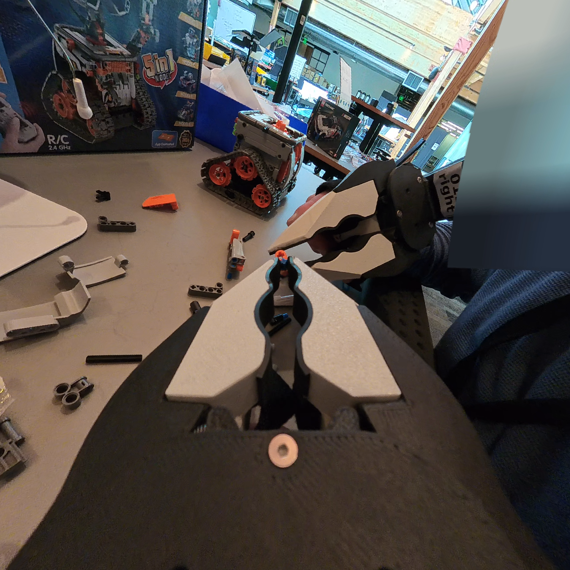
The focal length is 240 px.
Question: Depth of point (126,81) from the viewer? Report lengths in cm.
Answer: 31.9 cm

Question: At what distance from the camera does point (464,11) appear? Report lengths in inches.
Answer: 166.1 in

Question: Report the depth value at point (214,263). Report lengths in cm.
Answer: 27.0 cm

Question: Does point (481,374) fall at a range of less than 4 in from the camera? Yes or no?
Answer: No

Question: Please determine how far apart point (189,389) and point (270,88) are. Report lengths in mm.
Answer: 4241 mm

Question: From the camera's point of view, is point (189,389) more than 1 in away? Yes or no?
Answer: Yes

